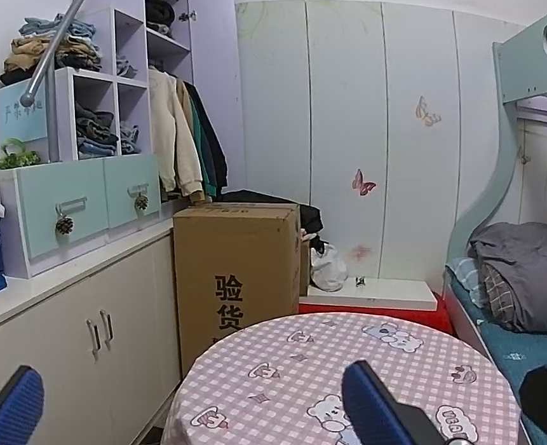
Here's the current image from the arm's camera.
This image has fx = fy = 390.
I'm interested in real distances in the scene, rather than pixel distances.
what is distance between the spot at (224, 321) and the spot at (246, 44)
1.42 meters
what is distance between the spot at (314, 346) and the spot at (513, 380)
0.79 meters
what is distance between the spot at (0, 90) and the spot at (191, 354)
1.27 meters
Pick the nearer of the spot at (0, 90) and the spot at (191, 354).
the spot at (0, 90)
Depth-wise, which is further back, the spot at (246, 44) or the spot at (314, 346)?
the spot at (246, 44)
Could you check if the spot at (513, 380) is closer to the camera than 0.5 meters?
no
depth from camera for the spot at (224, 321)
1.47 meters
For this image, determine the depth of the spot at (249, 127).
2.02 meters
